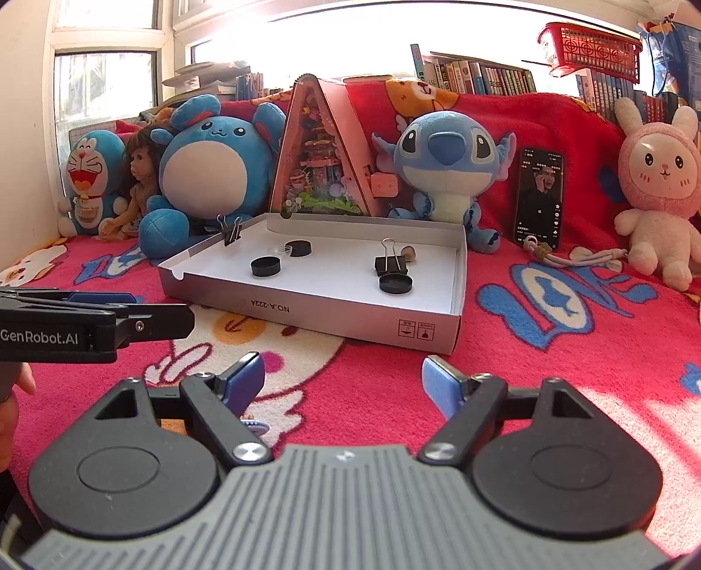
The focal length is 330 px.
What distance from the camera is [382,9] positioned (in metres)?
0.569

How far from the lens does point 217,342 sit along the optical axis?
0.839ft

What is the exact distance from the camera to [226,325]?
277mm

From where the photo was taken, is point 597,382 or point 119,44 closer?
point 597,382

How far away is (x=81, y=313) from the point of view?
0.333 ft

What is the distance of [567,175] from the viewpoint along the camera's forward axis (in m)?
0.415

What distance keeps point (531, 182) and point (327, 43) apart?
581 mm

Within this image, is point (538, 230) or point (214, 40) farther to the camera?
point (214, 40)

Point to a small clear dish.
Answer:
(281,251)

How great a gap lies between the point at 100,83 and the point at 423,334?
100.6cm

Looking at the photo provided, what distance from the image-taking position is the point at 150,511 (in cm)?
3.5

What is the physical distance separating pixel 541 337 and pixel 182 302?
1.148 ft

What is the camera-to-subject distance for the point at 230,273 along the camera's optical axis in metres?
0.368

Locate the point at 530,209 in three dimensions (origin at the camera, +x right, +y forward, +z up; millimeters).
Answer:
(283, 438, 108)

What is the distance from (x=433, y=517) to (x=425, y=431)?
15.1 centimetres

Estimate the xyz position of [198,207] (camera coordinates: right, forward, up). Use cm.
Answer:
(-23.7, 47.6, 11.5)

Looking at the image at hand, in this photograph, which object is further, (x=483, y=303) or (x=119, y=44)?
(x=119, y=44)

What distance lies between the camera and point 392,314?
9.16 inches
